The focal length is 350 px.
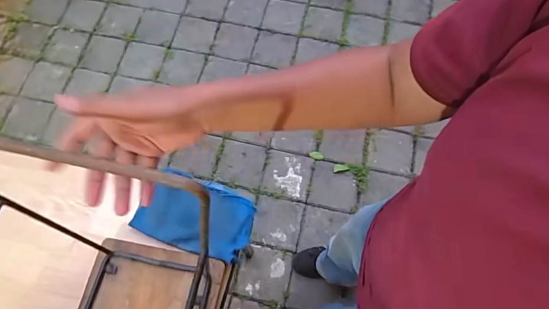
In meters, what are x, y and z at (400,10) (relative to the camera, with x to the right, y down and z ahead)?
(0.693, -0.788, 1.946)

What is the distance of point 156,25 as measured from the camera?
1.942 metres

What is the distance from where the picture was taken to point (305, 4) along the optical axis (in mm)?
1957

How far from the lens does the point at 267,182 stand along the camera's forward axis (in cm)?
156.4

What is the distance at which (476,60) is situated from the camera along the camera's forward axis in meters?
0.293

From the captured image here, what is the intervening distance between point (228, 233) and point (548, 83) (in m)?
0.616

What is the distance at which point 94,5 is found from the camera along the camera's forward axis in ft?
6.495

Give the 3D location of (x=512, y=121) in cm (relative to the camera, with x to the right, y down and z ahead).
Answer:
(14.9, -2.0, 22.2)

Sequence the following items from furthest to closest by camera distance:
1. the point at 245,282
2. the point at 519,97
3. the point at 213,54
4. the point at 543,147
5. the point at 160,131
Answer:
the point at 213,54 > the point at 245,282 > the point at 160,131 > the point at 519,97 > the point at 543,147

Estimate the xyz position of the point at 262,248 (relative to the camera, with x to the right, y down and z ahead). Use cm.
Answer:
(-5.2, 38.9, 147.4)

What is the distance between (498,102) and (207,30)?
189.1 centimetres

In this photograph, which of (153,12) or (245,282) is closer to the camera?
(245,282)

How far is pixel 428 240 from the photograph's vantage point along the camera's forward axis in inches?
12.75

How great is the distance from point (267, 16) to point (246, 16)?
12.2 cm

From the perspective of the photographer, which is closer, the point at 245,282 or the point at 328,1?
the point at 245,282

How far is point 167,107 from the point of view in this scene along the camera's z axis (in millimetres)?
334

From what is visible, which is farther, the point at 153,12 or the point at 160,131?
the point at 153,12

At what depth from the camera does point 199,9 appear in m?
1.964

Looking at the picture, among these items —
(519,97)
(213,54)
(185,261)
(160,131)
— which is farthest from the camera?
(213,54)

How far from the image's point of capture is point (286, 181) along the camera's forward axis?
1.575 m

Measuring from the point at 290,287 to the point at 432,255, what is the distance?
121.3 cm

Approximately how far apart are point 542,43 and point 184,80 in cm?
182.4

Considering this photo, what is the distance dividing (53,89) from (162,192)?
4.669 ft
